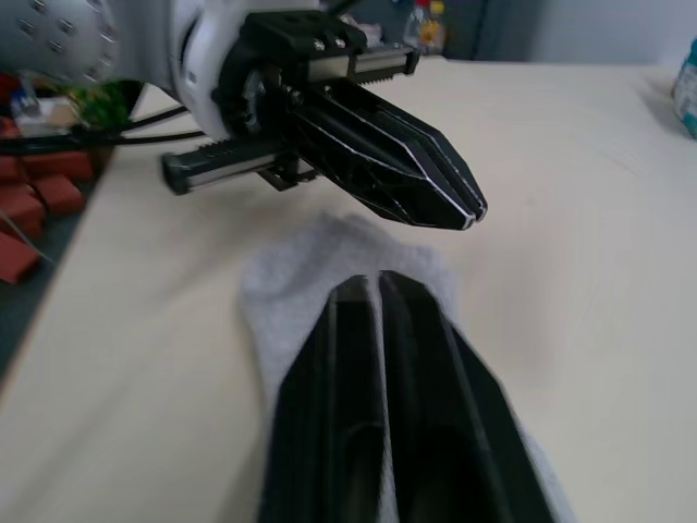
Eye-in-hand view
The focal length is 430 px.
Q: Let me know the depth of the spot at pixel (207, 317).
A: It's roughly 17.8 centimeters from the lens.
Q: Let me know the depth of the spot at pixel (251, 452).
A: It's roughly 13.2 centimeters from the lens.
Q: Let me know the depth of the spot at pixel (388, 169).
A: It's roughly 13.1 centimeters from the lens.
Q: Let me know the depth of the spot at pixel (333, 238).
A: It's roughly 21.7 centimeters from the lens.
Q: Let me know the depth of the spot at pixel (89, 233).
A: It's roughly 22.4 centimeters from the lens.
